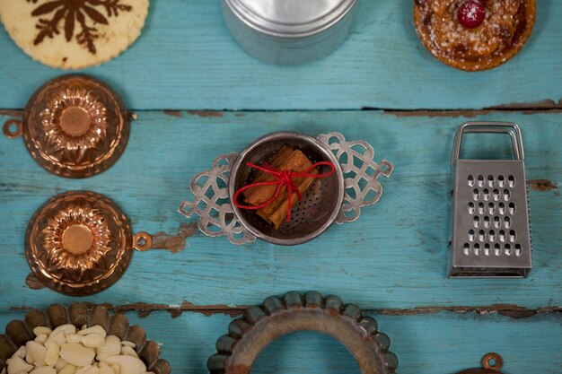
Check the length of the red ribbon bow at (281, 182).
6.7 centimetres

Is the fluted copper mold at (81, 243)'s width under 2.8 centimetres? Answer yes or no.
no

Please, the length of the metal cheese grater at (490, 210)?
9.7 centimetres

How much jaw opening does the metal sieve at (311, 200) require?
7.2 centimetres

